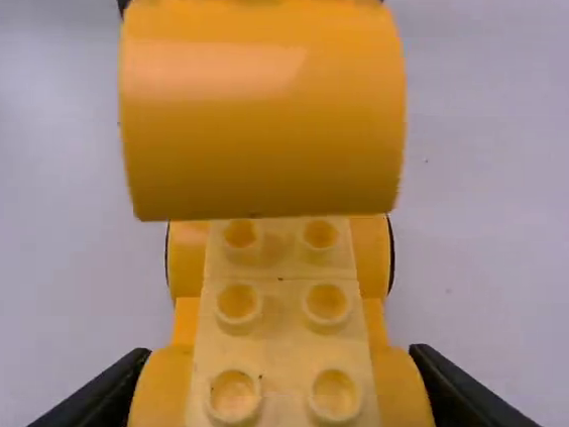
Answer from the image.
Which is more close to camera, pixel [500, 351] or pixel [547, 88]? pixel [500, 351]
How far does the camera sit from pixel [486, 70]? 21.7 centimetres
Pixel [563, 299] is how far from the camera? 12.4 centimetres
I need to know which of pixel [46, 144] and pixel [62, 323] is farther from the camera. pixel [46, 144]
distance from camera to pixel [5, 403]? 10.0 centimetres
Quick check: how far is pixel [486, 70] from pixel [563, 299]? 14.2 centimetres
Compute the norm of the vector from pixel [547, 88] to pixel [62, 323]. 24.2 centimetres
